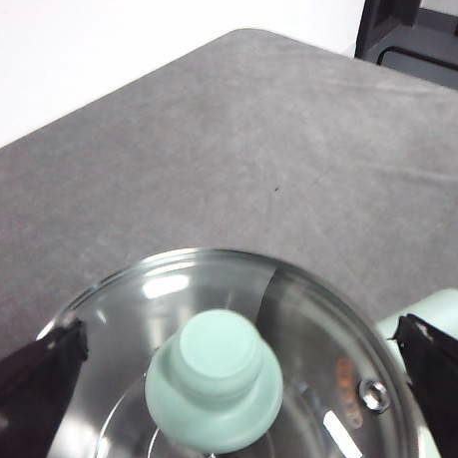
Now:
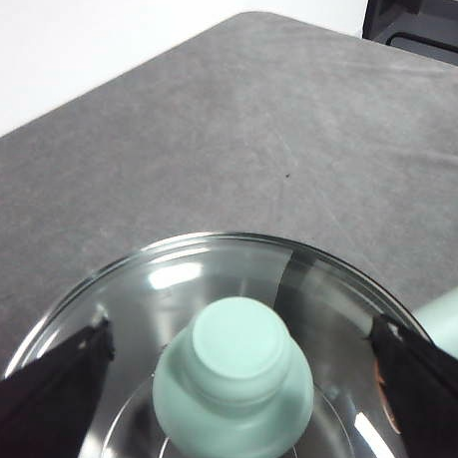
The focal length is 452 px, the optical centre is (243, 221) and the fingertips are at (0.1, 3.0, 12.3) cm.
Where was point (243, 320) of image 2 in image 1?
[222, 330]
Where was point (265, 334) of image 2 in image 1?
[241, 342]
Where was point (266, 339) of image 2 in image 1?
[242, 346]
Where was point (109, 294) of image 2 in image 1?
[108, 303]
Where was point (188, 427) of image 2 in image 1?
[174, 418]
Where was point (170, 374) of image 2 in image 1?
[160, 373]
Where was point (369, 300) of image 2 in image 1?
[337, 312]
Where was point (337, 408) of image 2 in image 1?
[306, 401]
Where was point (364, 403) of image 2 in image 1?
[326, 399]
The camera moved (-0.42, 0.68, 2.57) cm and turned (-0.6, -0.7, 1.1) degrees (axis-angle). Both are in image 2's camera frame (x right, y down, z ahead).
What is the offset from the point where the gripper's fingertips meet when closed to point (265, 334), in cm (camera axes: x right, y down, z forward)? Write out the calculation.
In image 1: (241, 342)
Lens distortion: small
With the camera's turn undone = (241, 342) rotated by (0.6, 0.7, -1.1) degrees = (249, 337)
Parallax in x = 249 − 265 = -16 px
Pixels from centre = 249 − 243 = 6 px
Depth = (focal length × move right − pixels from centre × move ahead) ÷ parallax = (452 × (-0.42) − 6 × 2.57) ÷ (-16) = (-189.84 − 15.42) ÷ (-16) = -205.26 ÷ (-16) = 12.8 cm
Right of the camera = (x − centre x) × depth ÷ focal length = (265 − 243) × 12.8 ÷ 452 = 0.6 cm
Down from the camera = (y − centre y) × depth ÷ focal length = (334 − 221) × 12.8 ÷ 452 = 3.2 cm
From the fingertips = (right, down, depth) − fingertips = (0.6, 3.2, 12.8) − (0.1, 3.0, 12.3) = (0.5, 0.2, 0.5) cm
Would the fingertips close on that exact spot? yes
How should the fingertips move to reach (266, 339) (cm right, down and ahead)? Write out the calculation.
In image 1: (242, 346)
Lens distortion: small
With the camera's turn undone = (242, 346) rotated by (0.6, 0.7, -1.1) degrees = (250, 341)
Parallax in x = 250 − 266 = -16 px
Pixels from centre = 250 − 243 = 7 px
Depth = (focal length × move right − pixels from centre × move ahead) ÷ parallax = (452 × (-0.42) − 7 × 2.57) ÷ (-16) = (-189.84 − 17.99) ÷ (-16) = -207.83 ÷ (-16) = 13.0 cm
Right of the camera = (x − centre x) × depth ÷ focal length = (266 − 243) × 13.0 ÷ 452 = 0.7 cm
Down from the camera = (y − centre y) × depth ÷ focal length = (339 − 221) × 13.0 ÷ 452 = 3.4 cm
From the fingertips = (right, down, depth) − fingertips = (0.7, 3.4, 13.0) − (0.1, 3.0, 12.3) = (0.6, 0.4, 0.7) cm
Would the fingertips close on that exact spot? yes
